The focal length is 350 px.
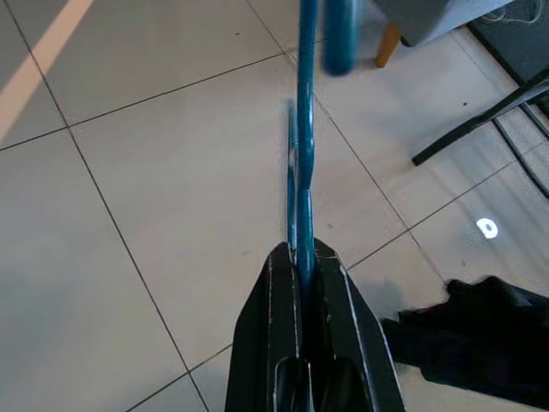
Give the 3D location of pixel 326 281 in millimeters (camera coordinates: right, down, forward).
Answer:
(11, 18, 79)

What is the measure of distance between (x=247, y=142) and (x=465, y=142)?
2.068ft

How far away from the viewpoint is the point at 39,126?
0.82m

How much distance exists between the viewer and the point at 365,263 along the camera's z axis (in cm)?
84.2

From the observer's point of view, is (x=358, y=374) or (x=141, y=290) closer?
(x=358, y=374)

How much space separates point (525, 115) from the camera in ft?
3.58

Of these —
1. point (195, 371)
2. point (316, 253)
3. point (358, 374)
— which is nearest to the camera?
point (358, 374)

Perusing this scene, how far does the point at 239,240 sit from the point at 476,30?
120.5 cm

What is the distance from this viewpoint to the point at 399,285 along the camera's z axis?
84.4cm

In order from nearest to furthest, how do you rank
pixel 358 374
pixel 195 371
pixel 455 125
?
1. pixel 358 374
2. pixel 195 371
3. pixel 455 125

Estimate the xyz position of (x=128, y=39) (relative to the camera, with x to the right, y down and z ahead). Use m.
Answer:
(-0.385, -0.425, 0.904)

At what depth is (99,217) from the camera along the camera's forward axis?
78.2cm

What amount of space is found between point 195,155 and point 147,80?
0.773 ft

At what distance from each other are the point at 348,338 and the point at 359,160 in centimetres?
89.7

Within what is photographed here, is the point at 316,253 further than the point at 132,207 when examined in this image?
No

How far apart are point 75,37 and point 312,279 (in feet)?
3.43

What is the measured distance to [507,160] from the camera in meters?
1.02

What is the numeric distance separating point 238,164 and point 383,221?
1.288 feet

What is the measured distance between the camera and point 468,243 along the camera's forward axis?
913 millimetres

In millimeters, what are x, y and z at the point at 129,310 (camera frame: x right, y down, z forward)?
(-310, 224, 736)

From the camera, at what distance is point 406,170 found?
3.138ft

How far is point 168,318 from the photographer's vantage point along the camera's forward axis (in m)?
0.74

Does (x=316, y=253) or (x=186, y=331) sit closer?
(x=316, y=253)
